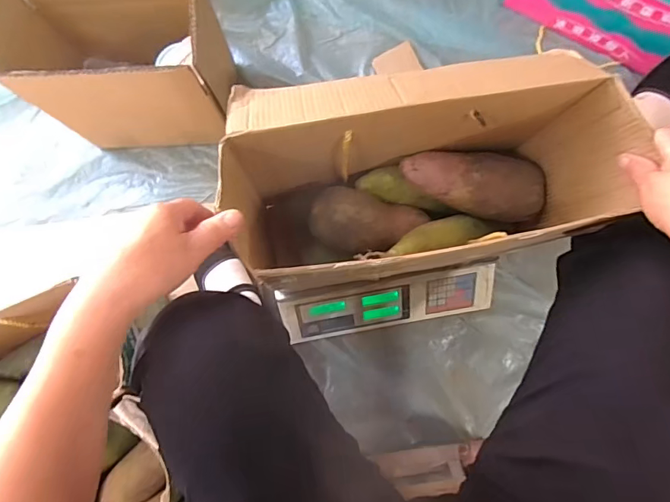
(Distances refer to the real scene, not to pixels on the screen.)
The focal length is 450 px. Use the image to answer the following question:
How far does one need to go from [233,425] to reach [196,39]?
0.454 m

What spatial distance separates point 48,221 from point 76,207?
0.184 ft

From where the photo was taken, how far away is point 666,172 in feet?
1.253

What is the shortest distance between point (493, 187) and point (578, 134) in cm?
9.9

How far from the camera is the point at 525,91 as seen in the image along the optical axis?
1.419 feet

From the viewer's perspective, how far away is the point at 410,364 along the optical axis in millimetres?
749

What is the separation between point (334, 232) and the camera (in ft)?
1.768

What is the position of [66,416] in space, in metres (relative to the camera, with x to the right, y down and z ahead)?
(-0.163, 0.101, 0.263)

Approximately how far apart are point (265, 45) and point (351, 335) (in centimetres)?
55.1

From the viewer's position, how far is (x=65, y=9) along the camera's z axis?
638mm

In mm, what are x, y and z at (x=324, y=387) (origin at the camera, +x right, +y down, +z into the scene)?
(-19, 226, 737)

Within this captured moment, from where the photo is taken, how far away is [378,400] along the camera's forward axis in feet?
2.429

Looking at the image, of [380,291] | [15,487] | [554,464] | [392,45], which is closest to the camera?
[15,487]

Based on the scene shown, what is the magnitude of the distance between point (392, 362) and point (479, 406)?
153 mm

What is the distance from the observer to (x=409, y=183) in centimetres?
56.8

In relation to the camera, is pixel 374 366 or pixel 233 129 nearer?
pixel 233 129

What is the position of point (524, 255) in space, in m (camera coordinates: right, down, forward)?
(0.311, 0.008, 0.756)

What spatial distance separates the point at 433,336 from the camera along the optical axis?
75.5 cm

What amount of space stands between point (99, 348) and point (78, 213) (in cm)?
62.0

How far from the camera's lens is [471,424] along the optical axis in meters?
0.729

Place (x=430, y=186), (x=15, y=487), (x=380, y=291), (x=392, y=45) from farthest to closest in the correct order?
(x=392, y=45) → (x=380, y=291) → (x=430, y=186) → (x=15, y=487)

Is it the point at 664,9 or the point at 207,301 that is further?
the point at 664,9

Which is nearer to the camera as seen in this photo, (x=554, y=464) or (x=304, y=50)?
(x=554, y=464)
